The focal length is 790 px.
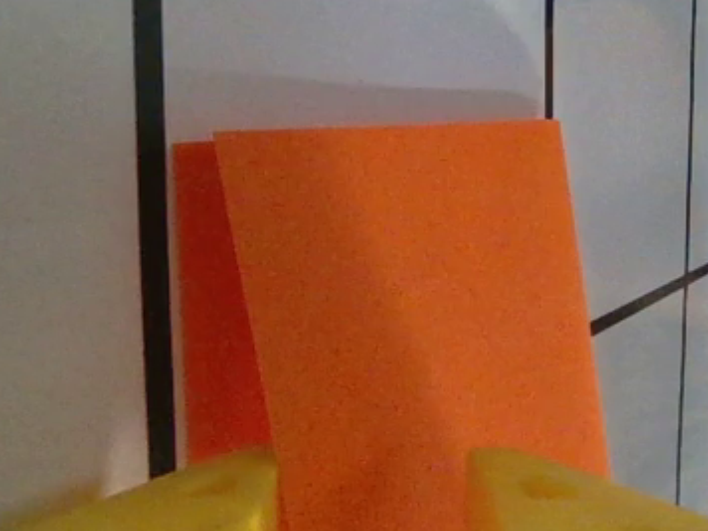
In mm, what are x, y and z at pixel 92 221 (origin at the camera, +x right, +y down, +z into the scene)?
(-27, -5, 82)

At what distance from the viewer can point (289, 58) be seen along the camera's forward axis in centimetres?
10.2

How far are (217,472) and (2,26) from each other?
0.049m

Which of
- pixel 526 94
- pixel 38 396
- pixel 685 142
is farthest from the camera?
pixel 685 142

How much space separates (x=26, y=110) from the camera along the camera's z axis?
7.5 cm

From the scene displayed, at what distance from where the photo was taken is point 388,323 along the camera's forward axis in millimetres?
106

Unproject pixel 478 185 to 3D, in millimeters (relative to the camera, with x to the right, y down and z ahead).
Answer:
(19, -13, 123)

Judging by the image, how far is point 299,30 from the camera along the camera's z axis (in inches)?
4.03

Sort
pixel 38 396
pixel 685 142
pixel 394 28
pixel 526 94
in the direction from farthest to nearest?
1. pixel 685 142
2. pixel 526 94
3. pixel 394 28
4. pixel 38 396

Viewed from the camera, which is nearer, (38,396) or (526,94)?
(38,396)

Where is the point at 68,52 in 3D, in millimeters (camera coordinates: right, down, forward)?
(-29, -21, 78)

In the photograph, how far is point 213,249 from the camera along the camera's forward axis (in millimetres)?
95

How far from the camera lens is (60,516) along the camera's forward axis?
0.076m

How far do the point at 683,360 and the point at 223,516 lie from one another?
8.32 inches

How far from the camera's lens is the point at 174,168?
9.0 centimetres

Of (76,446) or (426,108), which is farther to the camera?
(426,108)

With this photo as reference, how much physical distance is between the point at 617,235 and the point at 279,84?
4.89 inches

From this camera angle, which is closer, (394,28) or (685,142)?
(394,28)

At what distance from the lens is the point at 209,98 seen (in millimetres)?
92

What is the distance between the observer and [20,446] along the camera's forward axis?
7.9cm

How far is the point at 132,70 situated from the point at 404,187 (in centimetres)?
4.3

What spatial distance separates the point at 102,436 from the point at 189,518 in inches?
0.67
